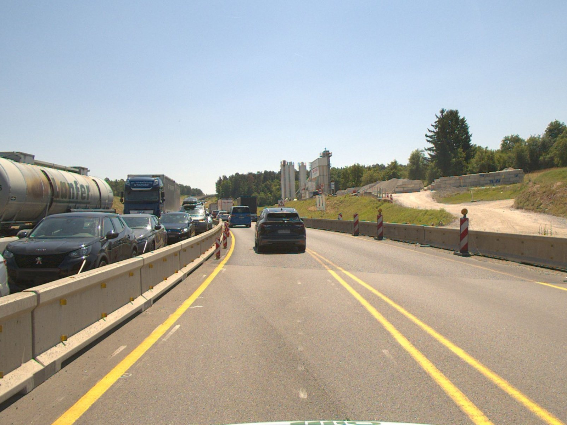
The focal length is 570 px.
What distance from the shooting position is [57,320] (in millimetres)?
5888

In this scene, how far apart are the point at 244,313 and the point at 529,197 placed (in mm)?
46892

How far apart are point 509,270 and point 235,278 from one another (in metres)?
6.71

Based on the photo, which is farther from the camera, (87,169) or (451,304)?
(87,169)

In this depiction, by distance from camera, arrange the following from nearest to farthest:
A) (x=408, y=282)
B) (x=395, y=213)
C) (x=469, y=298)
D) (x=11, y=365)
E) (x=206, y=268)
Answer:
(x=11, y=365)
(x=469, y=298)
(x=408, y=282)
(x=206, y=268)
(x=395, y=213)

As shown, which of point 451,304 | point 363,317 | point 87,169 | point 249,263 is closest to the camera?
point 363,317

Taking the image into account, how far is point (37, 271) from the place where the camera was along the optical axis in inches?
398

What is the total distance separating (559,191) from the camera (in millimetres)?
47204

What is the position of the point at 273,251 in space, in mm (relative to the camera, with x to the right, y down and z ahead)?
(-371, 1410, 21669)

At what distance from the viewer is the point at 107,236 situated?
37.9 ft

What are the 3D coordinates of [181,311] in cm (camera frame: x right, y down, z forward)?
(-161, 149, 912)

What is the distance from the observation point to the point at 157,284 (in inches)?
418

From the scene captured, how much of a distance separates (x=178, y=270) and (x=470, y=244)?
1076cm

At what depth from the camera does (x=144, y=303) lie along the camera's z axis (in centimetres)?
910

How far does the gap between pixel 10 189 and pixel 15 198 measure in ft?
1.16

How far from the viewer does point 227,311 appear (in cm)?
901

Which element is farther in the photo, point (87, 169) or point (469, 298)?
point (87, 169)

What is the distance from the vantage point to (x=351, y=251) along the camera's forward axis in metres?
21.2

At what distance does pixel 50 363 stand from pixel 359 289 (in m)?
6.78

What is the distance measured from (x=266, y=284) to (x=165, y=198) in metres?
31.5

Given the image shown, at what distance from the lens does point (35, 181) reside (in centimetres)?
1755

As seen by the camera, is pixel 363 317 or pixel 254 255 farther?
pixel 254 255

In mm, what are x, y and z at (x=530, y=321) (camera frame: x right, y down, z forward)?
(3355, 1416, 7668)
